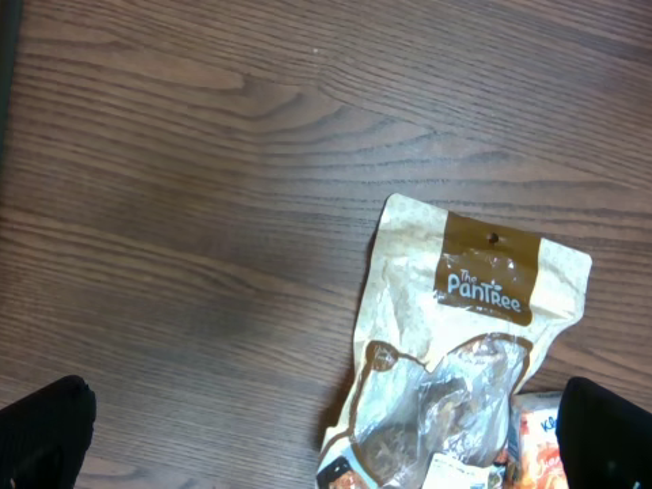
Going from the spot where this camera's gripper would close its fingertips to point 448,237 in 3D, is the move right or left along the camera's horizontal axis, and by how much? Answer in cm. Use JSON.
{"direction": "right", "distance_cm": 8.4}

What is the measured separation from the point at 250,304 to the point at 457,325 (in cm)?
13.9

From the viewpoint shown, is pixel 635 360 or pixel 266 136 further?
pixel 635 360

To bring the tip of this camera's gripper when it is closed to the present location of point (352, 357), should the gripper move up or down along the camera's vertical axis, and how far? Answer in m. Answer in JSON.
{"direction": "down", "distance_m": 0.046}

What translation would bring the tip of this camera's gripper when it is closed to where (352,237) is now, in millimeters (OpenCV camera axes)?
(20, -39, 208)

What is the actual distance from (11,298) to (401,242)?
26.4cm

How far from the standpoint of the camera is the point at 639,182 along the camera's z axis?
0.312 meters

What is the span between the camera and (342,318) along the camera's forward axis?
1.016ft

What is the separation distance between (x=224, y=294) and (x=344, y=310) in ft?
0.273

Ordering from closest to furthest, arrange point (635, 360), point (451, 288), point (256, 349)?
1. point (451, 288)
2. point (256, 349)
3. point (635, 360)

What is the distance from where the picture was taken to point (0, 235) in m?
0.285

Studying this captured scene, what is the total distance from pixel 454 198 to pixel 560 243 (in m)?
0.084

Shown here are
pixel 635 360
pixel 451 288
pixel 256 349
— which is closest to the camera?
pixel 451 288

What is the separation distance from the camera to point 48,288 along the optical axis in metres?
0.292

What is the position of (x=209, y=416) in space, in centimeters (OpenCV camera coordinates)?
(-8.3, 12.3, 31.2)

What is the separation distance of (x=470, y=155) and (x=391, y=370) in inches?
6.13

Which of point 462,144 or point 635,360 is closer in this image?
point 462,144

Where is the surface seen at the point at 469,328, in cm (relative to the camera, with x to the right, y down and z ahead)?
(9.4, 5.5, 28.9)

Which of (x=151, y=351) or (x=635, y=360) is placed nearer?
(x=151, y=351)

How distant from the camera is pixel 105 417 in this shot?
1.005ft

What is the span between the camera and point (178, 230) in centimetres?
29.4

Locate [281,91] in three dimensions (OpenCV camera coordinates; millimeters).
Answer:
(-29, -100, 288)

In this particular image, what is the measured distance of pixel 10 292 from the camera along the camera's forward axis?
29.0cm

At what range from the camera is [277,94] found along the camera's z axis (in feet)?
0.944

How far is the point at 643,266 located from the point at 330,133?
0.247 m

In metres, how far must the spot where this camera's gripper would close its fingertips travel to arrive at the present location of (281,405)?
0.236

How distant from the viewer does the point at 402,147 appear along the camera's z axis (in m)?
0.298
